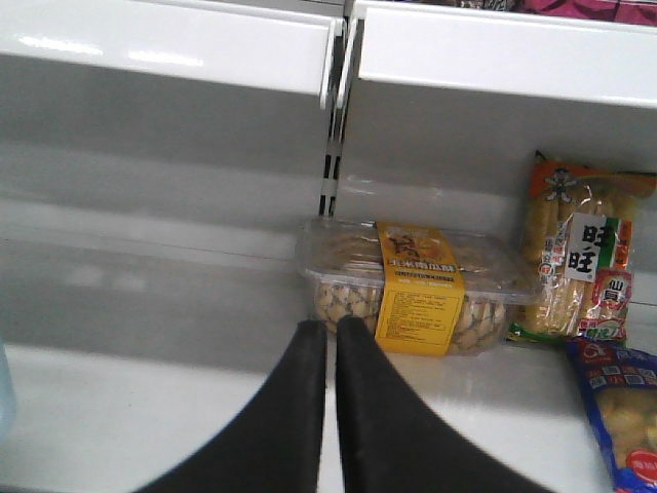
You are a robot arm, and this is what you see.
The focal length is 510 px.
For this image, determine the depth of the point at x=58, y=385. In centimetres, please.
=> 42.1 cm
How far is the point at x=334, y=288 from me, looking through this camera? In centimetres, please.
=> 48.3 cm
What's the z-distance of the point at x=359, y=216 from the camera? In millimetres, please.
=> 607 mm
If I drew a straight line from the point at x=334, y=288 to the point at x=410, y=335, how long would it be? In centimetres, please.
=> 8.6 cm
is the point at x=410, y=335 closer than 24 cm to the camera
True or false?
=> false
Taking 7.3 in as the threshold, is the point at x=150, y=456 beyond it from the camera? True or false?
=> true
